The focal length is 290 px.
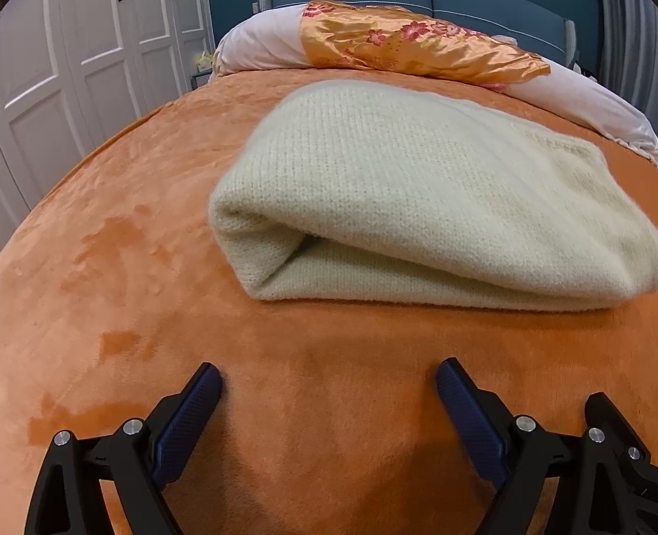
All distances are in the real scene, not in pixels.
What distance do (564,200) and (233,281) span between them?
0.185 metres

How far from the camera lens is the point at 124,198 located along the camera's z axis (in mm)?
225

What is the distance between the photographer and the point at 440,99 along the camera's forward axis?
16.7cm

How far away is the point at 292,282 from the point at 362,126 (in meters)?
0.076

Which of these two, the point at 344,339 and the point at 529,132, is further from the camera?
the point at 529,132

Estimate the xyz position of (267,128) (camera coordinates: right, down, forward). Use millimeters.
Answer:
(-28, -63, 118)

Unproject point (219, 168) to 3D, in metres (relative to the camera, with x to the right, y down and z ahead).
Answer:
(-0.101, -0.093, 0.245)

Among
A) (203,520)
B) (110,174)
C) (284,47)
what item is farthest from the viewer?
(284,47)

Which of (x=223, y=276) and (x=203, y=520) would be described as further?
(x=223, y=276)

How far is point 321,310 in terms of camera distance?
5.22 inches

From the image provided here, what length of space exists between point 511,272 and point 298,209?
8.3 centimetres

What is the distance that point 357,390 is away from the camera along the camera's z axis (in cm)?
10.5

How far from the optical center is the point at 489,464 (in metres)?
0.058

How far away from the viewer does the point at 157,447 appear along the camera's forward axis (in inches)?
2.26

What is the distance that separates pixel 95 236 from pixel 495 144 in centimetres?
29.8

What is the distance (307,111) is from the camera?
121 millimetres

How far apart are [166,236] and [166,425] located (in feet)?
0.479

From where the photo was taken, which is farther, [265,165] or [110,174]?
[110,174]

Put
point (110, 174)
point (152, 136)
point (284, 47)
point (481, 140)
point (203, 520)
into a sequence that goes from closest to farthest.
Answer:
point (203, 520)
point (481, 140)
point (110, 174)
point (152, 136)
point (284, 47)

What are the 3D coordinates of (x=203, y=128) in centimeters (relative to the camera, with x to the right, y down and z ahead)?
(-17.4, -19.7, 34.6)

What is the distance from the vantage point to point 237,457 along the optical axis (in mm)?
85

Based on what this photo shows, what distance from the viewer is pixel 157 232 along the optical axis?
0.593 feet

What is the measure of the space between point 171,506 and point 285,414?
6.2cm
